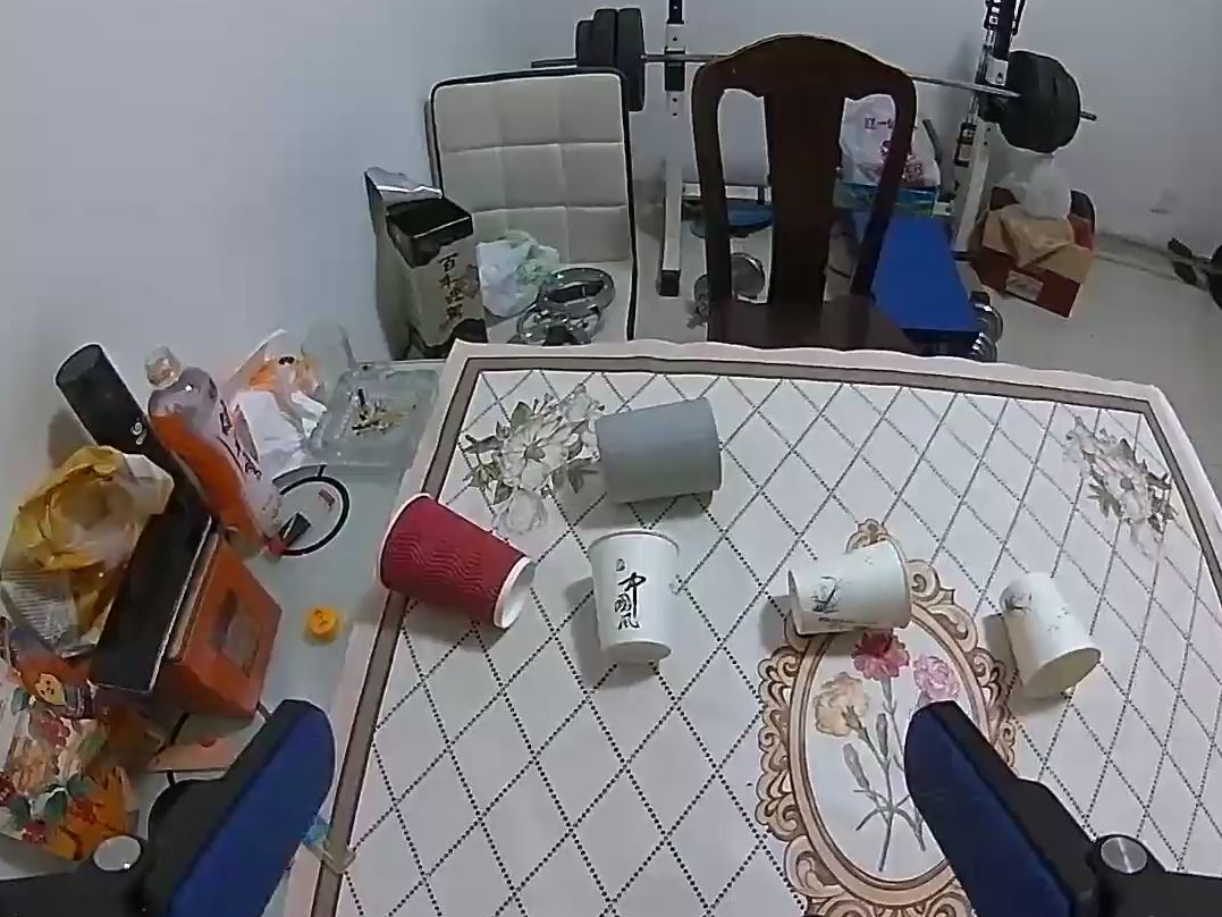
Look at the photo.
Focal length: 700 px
Placing cropped thumbnails of the bottle at pixel (x=202, y=471) and the red ribbed cup at pixel (x=454, y=562) side by side in their original left-to-right order, which would be at the right end, the bottle at pixel (x=202, y=471) or the red ribbed cup at pixel (x=454, y=562)?
The red ribbed cup.
If a bug swapped left and right in a detector, which object would it wrongly call the left one, the bottle at pixel (x=202, y=471) or the grey cup at pixel (x=658, y=451)?
The grey cup.
If this photo were mirrored by mistake, on which side of the white cup at pixel (x=849, y=587) would the grey cup at pixel (x=658, y=451) appear, right or left?
Right.
